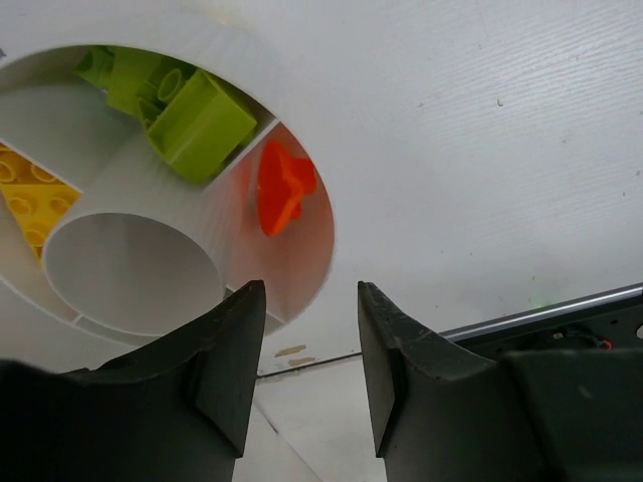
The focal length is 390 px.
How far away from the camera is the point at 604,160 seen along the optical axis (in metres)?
0.25

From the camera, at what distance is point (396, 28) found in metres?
0.20

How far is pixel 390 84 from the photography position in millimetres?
216

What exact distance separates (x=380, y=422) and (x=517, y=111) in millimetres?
207

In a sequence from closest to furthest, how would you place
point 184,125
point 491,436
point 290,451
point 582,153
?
point 491,436 < point 184,125 < point 582,153 < point 290,451

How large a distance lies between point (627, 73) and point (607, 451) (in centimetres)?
26.4

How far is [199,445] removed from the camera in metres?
0.07

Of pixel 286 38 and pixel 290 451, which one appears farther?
pixel 290 451

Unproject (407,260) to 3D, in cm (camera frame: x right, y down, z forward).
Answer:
(6.3, 1.1, 29.7)

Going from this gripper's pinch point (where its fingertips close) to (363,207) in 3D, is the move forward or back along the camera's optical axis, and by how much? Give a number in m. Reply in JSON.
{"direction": "forward", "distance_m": 0.116}

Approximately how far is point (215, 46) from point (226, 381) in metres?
0.11

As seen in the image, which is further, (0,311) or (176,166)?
(0,311)

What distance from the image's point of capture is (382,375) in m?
0.09

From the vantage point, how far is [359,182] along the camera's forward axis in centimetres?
25.3

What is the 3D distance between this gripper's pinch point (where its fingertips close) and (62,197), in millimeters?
105

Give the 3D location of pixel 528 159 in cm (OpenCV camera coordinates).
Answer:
(13.0, -5.6, 24.8)

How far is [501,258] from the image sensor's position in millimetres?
301

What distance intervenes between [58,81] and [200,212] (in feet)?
0.28

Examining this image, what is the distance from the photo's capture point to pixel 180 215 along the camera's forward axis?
13.1 cm

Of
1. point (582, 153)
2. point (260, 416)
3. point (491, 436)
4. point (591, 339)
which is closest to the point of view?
point (491, 436)

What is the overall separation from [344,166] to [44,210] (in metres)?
0.16

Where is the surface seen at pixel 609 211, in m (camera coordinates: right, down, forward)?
(0.203, -0.025, 0.277)

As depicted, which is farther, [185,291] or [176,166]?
[185,291]

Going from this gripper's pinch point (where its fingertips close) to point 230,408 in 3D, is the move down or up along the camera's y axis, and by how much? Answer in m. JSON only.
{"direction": "down", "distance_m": 0.024}

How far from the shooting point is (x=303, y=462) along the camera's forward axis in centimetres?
49.1

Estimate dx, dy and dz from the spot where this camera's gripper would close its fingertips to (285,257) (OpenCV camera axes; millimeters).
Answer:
(-15, -10, 59)

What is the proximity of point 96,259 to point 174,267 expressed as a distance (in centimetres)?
2.8
